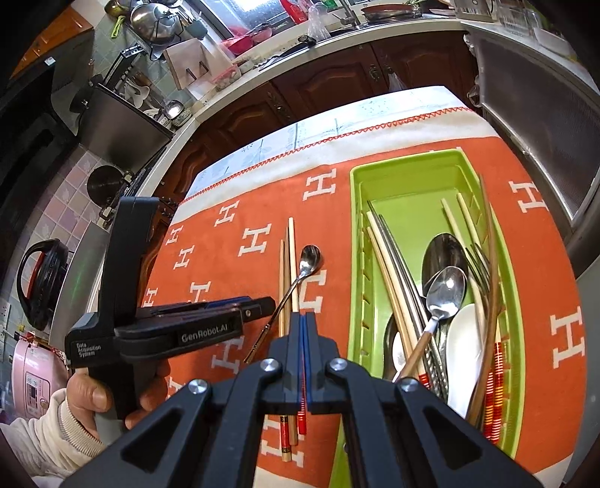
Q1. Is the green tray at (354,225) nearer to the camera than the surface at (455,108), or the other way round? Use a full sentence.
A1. Of the surface at (455,108) and the green tray at (354,225), the shallower in depth is the green tray at (354,225).

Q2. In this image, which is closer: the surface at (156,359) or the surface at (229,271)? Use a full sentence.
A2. Comparing the surface at (156,359) with the surface at (229,271), the nearer to the camera is the surface at (156,359).

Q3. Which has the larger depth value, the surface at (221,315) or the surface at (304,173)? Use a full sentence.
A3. Ranking the surface at (221,315) and the surface at (304,173) by depth, the farther comes out as the surface at (304,173).

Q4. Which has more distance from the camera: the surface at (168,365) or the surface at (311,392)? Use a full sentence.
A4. Measured from the camera, the farther of the surface at (311,392) and the surface at (168,365) is the surface at (168,365).

